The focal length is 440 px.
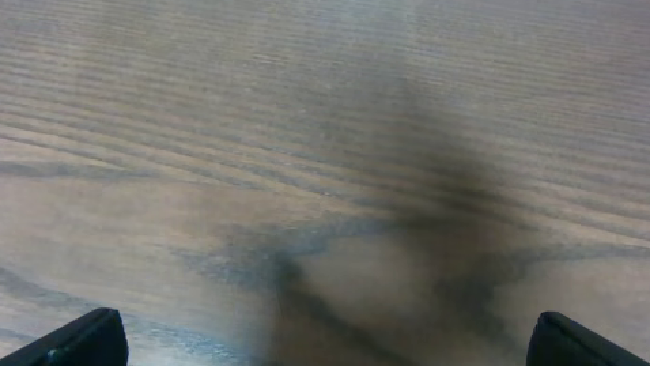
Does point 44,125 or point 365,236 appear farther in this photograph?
point 44,125

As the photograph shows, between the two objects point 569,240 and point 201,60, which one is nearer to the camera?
point 569,240

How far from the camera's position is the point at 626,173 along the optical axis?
0.217 metres

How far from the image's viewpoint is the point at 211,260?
0.201 meters

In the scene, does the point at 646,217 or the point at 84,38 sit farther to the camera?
the point at 84,38

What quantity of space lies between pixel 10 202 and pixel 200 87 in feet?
0.355

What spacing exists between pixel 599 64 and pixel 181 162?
0.233m

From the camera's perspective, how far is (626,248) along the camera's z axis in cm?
20.2

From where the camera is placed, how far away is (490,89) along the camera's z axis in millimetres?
238

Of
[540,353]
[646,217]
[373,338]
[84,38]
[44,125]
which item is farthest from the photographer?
[84,38]

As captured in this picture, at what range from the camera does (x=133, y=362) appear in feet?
0.601

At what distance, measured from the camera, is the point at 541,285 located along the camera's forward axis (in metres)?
0.196

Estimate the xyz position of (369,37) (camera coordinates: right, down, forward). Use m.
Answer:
(0.025, -0.083, 0.252)

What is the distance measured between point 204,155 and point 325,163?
0.061 m

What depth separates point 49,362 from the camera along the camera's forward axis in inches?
2.79

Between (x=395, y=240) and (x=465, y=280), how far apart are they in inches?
1.40

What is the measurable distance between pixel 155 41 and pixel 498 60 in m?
0.194

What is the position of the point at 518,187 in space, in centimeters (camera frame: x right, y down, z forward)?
(9.4, 0.2, 21.5)

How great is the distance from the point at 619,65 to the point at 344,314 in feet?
0.672

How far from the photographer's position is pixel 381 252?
0.662 feet

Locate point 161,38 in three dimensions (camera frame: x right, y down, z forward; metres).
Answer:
(-0.095, -0.083, 0.252)

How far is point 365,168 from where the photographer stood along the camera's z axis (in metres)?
0.219

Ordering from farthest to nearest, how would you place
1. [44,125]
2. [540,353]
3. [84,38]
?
[84,38], [44,125], [540,353]
